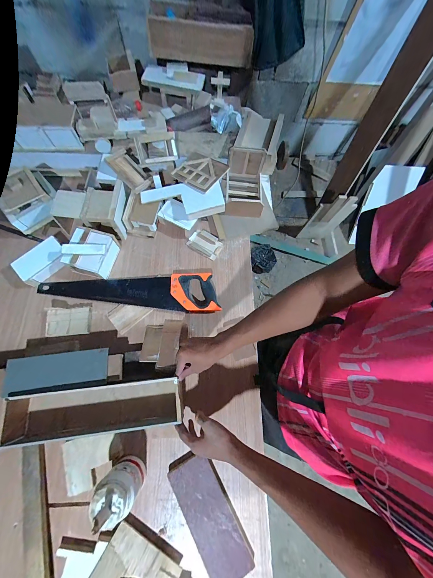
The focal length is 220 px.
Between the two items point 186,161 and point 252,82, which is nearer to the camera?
point 186,161

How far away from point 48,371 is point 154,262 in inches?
15.44

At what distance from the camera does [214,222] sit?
0.75 m

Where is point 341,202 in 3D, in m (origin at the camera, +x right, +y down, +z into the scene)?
(0.686, -0.472, 1.226)

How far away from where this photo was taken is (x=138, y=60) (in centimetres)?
109.0

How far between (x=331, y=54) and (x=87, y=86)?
1.03 metres

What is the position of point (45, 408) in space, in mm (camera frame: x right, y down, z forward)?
(-418, 292, 549)

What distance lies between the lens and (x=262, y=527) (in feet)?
1.67

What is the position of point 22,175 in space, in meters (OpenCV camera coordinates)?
(-0.583, -0.342, 0.673)

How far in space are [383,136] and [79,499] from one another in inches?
75.40

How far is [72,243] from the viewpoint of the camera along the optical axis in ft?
2.10

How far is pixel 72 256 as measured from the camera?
0.62m

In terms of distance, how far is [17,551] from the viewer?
469 mm

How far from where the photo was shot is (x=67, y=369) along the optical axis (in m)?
0.54

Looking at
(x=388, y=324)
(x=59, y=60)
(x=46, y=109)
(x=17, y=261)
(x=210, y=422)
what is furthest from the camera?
(x=59, y=60)

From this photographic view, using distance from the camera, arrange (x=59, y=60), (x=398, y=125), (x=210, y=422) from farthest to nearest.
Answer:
(x=398, y=125)
(x=59, y=60)
(x=210, y=422)

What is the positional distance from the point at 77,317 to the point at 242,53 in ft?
3.84

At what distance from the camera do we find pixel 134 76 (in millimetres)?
897

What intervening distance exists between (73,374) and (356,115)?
181.5 cm

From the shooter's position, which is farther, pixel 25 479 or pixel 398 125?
pixel 398 125

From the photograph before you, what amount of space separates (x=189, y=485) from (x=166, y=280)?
51.1cm

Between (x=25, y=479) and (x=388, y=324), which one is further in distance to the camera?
(x=25, y=479)

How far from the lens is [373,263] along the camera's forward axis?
27.0cm
